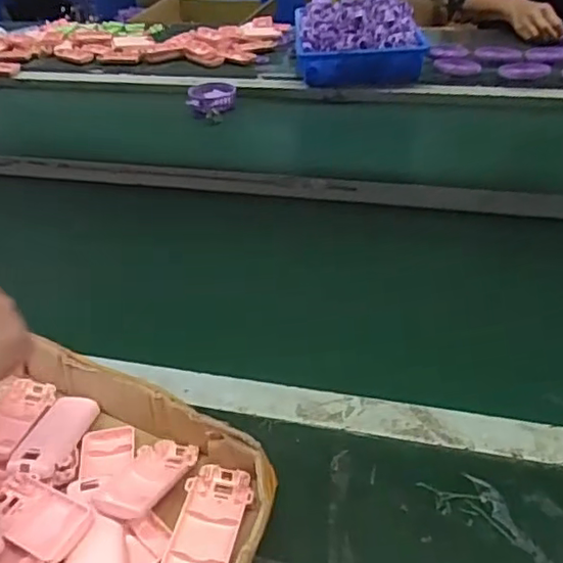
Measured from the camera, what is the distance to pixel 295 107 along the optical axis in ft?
4.24

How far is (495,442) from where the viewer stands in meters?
0.52

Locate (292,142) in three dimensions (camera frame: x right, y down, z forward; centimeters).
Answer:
(2.4, -30.8, 134.9)

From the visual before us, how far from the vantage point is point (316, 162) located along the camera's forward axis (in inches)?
53.80

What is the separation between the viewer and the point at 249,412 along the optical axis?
559 millimetres

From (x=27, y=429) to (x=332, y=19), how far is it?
3.405 ft

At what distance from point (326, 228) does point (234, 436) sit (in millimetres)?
540

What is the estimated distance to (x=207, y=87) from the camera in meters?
1.22

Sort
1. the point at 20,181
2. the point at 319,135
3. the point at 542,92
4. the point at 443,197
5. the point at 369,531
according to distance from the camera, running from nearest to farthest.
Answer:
the point at 369,531 → the point at 443,197 → the point at 20,181 → the point at 542,92 → the point at 319,135

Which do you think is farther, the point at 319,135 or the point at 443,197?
the point at 319,135

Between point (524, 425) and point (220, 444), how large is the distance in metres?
0.27

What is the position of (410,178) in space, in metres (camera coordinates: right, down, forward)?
(0.283, -0.227, 1.348)

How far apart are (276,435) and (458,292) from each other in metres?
0.45

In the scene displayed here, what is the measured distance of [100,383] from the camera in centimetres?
53.9

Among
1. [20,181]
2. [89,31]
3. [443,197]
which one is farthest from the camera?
[89,31]

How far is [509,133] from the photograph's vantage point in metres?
1.24

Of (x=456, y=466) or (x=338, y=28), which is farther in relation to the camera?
(x=338, y=28)

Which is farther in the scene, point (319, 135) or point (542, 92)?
point (319, 135)

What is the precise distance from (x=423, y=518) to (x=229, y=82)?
99.7 cm

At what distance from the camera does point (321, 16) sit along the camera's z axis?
1.27m

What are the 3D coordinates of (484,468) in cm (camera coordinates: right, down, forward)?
(17.0, 15.6, 50.4)

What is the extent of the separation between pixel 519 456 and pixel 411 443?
88mm

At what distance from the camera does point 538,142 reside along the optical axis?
1.24 m
